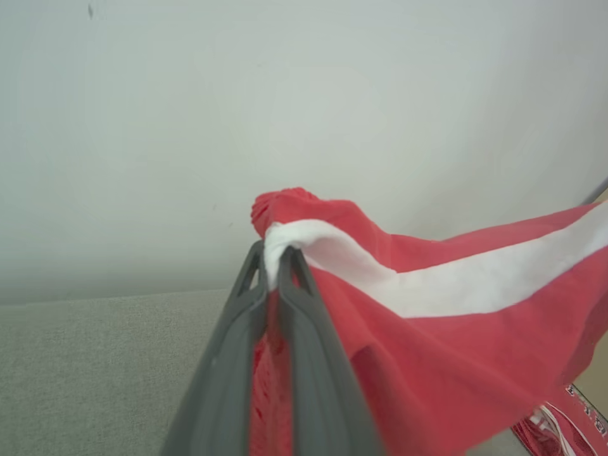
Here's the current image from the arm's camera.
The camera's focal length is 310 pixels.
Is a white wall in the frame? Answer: yep
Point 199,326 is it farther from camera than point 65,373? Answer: yep
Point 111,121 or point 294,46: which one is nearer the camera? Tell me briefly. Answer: The nearer to the camera, of point 111,121 and point 294,46, is point 111,121.
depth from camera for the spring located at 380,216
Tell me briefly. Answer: I don't see the spring anywhere in the frame.
